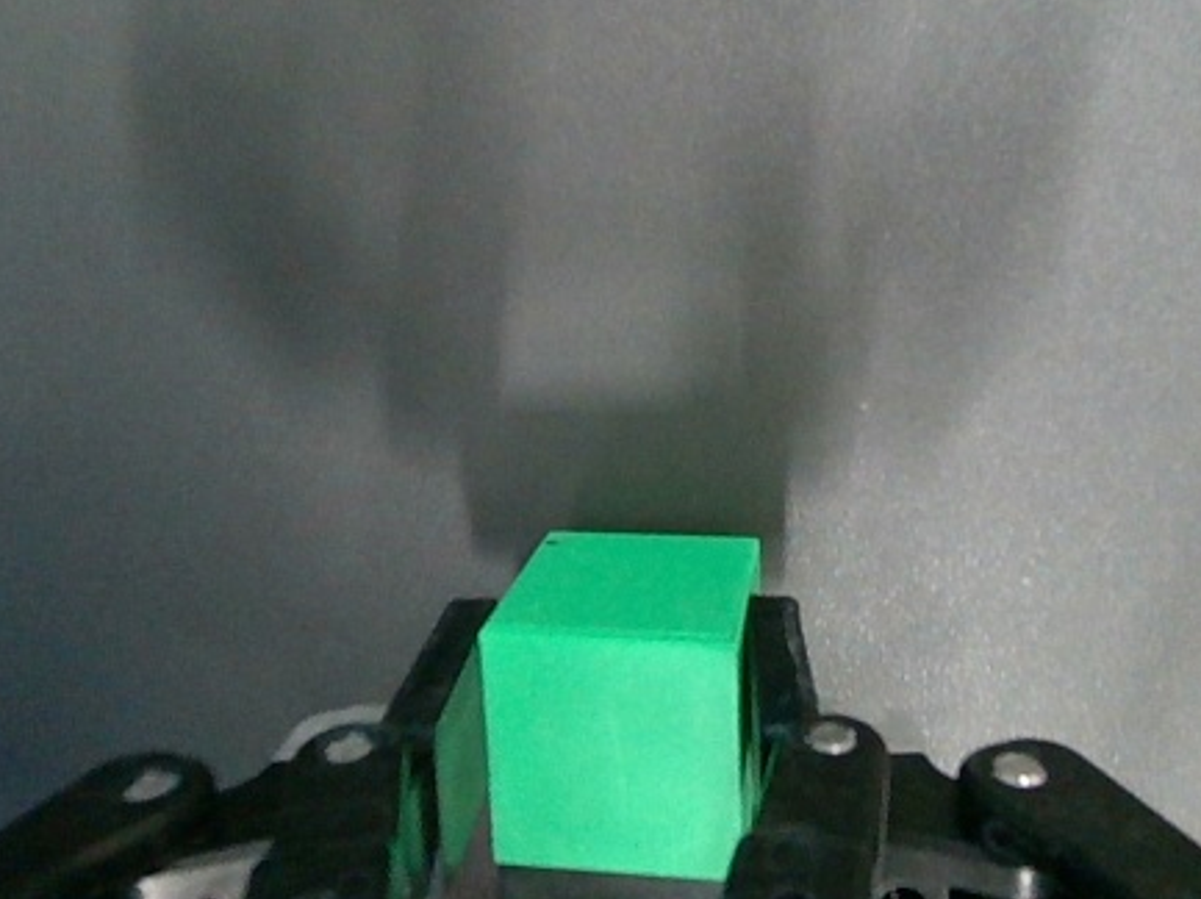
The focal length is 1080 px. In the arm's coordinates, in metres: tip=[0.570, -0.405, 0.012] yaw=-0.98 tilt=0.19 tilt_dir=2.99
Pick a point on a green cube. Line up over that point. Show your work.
Green cube: pixel (622, 703)
Going straight down, the gripper lands at: (623, 707)
Error right in the image ≈ 0.005 m
Error up in the image ≈ 0.018 m
Image right, in the arm's axes = (cos(yaw), sin(yaw)) = (cos(-0.98), sin(-0.98)) = (0.557, -0.830)
Image up, in the arm's axes = (-sin(yaw), cos(yaw)) = (0.830, 0.557)
Move = error right × image right + error up × image up = 0.005 × (0.557, -0.830) + 0.018 × (0.830, 0.557) = (0.018, 0.006) m
Goal = tip + move = (0.570, -0.405) + (0.018, 0.006) = (0.588, -0.399) m
Length of the move = √(0.018² + 0.006²) = 0.019 m
Already lined up (within 0.02 m)? 0.019 < 0.02, so yes
